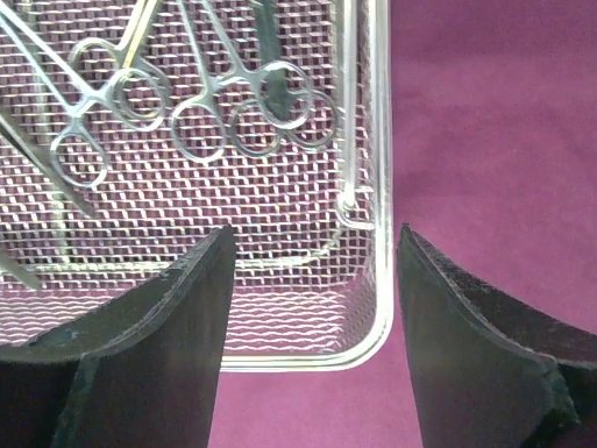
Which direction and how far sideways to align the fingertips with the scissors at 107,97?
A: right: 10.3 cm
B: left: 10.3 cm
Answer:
B
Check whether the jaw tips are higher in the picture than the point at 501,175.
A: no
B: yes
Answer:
A
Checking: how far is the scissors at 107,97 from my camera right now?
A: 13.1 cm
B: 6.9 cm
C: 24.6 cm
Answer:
C
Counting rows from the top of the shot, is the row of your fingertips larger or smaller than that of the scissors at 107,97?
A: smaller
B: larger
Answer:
B
